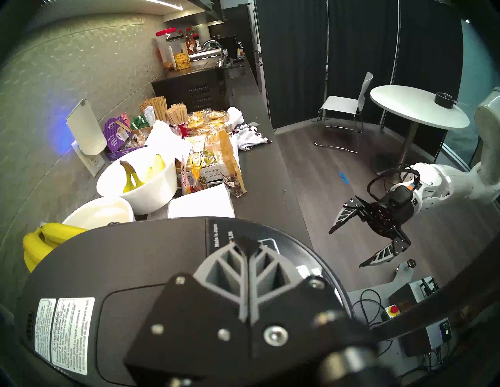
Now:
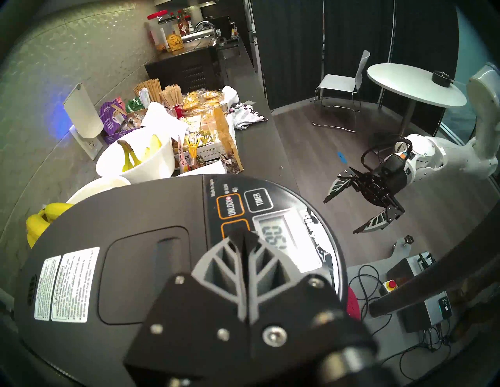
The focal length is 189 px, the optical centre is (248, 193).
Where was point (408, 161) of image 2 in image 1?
[415, 191]
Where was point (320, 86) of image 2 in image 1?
[323, 107]
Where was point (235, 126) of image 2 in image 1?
[239, 147]
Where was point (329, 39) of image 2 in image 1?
[332, 60]
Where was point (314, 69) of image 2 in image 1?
[317, 90]
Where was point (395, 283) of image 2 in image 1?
[397, 309]
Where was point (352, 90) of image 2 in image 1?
[354, 112]
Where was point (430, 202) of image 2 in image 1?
[432, 224]
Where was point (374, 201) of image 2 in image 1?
[380, 232]
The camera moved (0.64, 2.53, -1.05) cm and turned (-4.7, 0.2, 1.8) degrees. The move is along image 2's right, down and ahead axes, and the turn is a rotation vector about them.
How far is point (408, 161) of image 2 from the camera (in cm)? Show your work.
In image 1: (415, 191)
Lens distortion: too large to triangulate
Depth by eye ≈ 36.3 cm
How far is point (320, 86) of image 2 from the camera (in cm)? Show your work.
In image 1: (323, 107)
Lens distortion: too large to triangulate
Depth by eye ≈ 219.3 cm
